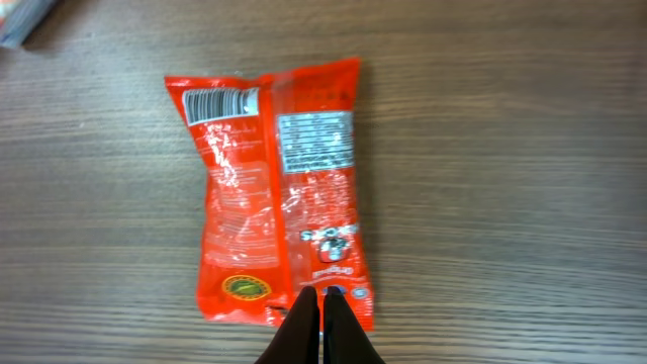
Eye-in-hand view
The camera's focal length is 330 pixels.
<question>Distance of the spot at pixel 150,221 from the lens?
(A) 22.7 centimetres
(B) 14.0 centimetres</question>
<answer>A</answer>
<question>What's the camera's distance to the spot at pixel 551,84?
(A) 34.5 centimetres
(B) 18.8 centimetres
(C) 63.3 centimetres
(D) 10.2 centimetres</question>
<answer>B</answer>
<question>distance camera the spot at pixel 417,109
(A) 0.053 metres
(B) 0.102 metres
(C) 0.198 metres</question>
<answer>C</answer>
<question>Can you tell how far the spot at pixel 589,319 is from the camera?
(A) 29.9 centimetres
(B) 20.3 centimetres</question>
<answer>B</answer>
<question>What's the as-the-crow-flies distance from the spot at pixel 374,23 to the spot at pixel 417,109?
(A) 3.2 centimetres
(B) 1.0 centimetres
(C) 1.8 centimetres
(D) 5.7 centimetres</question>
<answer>D</answer>
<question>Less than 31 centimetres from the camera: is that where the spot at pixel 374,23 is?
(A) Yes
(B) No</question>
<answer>A</answer>
